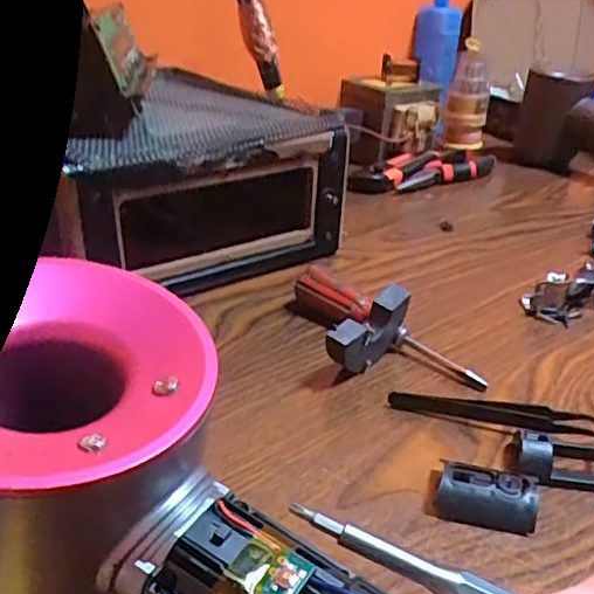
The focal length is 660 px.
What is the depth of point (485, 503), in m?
0.29
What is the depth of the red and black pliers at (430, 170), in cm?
67.5
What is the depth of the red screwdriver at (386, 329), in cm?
39.9
